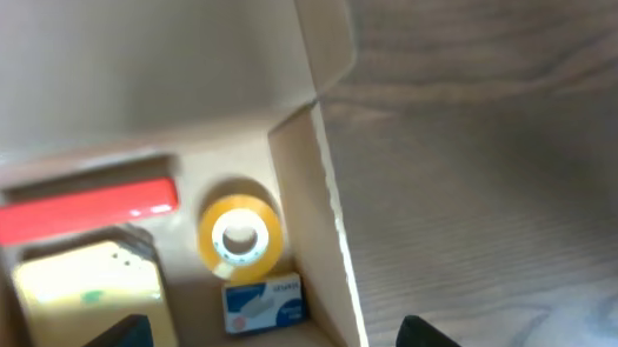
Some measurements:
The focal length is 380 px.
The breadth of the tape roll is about 2.1 inches.
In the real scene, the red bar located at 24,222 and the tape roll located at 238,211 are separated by 4.8 inches, point to point.
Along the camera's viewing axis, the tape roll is 9.7 inches out.
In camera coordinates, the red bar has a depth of 8.2 inches.
